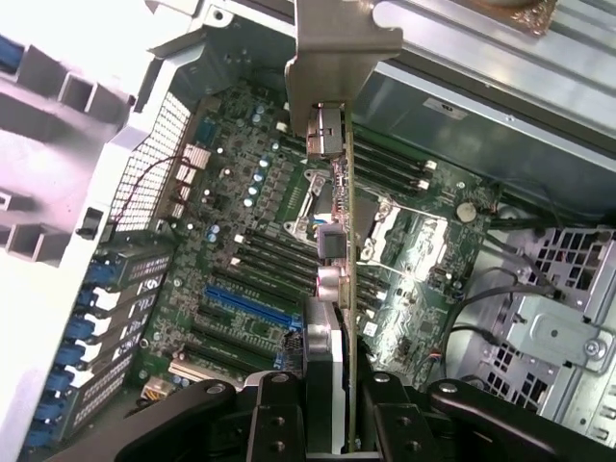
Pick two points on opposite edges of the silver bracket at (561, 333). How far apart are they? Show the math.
True span ≈ 4.8 cm
Edge pixels: (550, 363), (571, 308)
Span in pixels = sqrt((571 - 550)^2 + (363 - 308)^2) = 59 px
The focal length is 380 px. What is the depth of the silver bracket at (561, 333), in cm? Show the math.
Depth = focal length * true span / span in pixels = 380 * 4.8 / 59 = 30.9 cm
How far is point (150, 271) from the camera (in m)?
0.326
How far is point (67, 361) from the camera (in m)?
0.256
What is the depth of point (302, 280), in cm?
37.6
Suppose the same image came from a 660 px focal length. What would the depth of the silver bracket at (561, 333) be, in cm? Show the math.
Depth = focal length * true span / span in pixels = 660 * 4.8 / 59 = 53.7 cm
